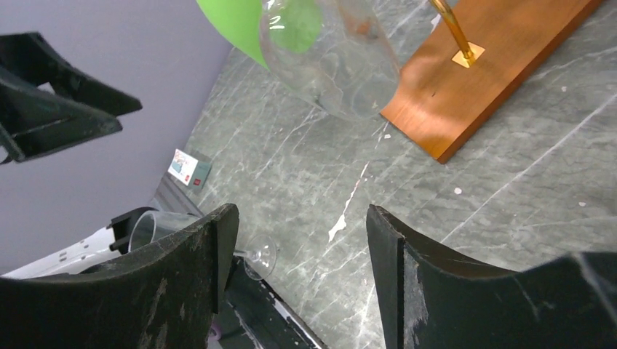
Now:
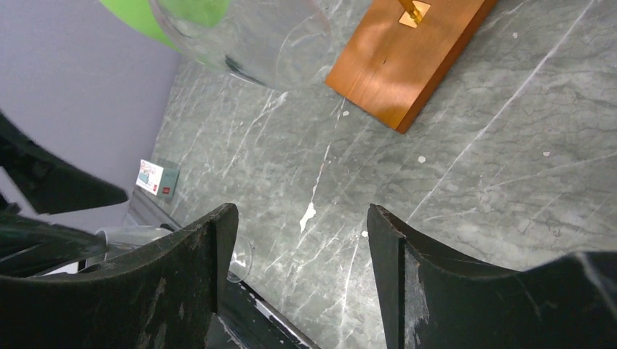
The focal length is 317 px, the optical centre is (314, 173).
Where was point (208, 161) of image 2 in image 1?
[242, 160]
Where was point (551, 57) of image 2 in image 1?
[596, 115]
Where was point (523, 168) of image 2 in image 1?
[557, 214]
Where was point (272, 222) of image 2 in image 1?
[300, 228]
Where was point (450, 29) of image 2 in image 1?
[502, 74]
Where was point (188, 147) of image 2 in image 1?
[223, 144]
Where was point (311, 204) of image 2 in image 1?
[342, 217]
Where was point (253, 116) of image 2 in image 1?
[294, 125]
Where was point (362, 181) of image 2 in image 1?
[396, 202]
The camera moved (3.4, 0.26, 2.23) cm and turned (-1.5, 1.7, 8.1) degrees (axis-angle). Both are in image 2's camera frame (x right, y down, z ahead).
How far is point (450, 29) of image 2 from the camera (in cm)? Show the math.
Same point in image 1: (502, 74)
Lens distortion: small
Corrected for the turn = (502, 74) rotated by (1.5, -1.7, -8.1) degrees = (475, 42)
Parallax in x = 475 − 450 = 25 px
Pixels from centre = 475 − 314 = 161 px
Depth = (focal length × move right − pixels from centre × move ahead) / parallax = (317 × 3.4 − 161 × 2.23) / 25 = (1077.8 − 359.03) / 25 = 718.77 / 25 = 28.8 cm
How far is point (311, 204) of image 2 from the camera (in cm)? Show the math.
Same point in image 1: (342, 217)
Lens distortion: small
Corrected for the turn = (342, 217) rotated by (1.5, -1.7, -8.1) degrees = (338, 205)
Parallax in x = 338 − 311 = 27 px
Pixels from centre = 338 − 314 = 24 px
Depth = (focal length × move right − pixels from centre × move ahead) / parallax = (317 × 3.4 − 24 × 2.23) / 27 = (1077.8 − 53.52) / 27 = 1024.28 / 27 = 37.9 cm
